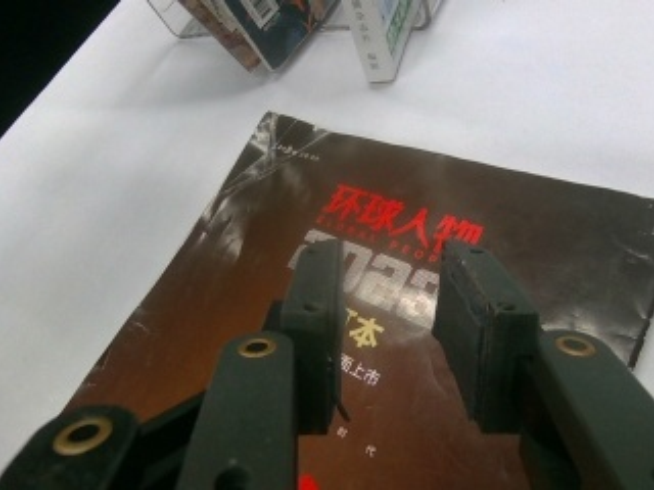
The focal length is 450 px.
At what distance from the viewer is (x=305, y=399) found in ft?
0.249

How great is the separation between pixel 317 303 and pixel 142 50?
40.8 centimetres

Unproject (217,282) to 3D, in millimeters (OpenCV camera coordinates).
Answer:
(-54, 19, 226)

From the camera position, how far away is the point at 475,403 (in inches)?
3.13

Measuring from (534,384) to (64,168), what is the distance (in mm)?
377

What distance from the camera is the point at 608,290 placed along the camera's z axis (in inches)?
5.99

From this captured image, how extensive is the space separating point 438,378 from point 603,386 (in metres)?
0.107

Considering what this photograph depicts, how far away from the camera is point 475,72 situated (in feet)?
0.762

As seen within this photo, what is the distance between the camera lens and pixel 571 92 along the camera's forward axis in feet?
0.662

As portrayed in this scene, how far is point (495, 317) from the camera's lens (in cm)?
7.2

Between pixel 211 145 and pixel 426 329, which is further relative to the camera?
pixel 211 145

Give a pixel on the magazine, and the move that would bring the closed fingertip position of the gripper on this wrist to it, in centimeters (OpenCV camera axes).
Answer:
[491, 227], offset (5.4, -1.4, 7.0)

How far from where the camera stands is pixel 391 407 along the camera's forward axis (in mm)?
164

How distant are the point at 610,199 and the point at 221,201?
0.190 meters

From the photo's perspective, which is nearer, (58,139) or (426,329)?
(426,329)

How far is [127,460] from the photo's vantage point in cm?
5.5

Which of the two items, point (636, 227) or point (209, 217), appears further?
point (209, 217)

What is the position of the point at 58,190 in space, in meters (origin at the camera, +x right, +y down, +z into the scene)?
(-0.199, -0.040, 0.339)
